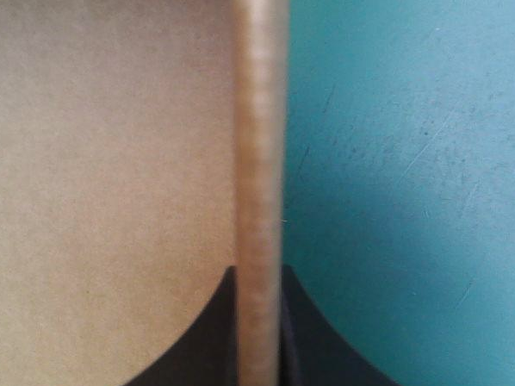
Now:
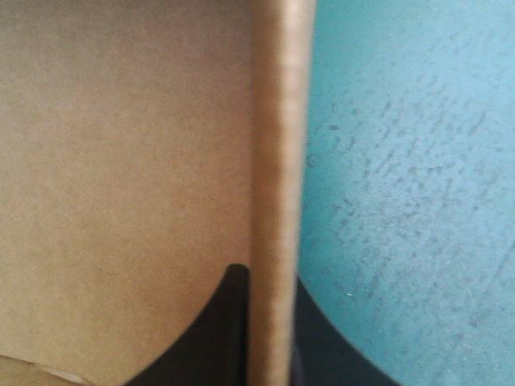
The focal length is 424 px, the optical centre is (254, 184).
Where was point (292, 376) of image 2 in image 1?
on the gripper
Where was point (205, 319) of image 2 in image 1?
on the gripper
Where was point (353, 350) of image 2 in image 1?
on the gripper
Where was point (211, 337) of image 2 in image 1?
on the gripper
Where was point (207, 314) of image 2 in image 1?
on the gripper
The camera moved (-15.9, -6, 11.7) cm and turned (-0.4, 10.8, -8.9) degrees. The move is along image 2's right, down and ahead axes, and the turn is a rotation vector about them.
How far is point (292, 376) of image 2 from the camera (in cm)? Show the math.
In image 1: it moves with the camera, so can't triangulate
Depth by eye ≈ 7.1 cm
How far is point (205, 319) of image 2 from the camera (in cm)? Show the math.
In image 1: it moves with the camera, so can't triangulate
Depth by eye ≈ 8.9 cm
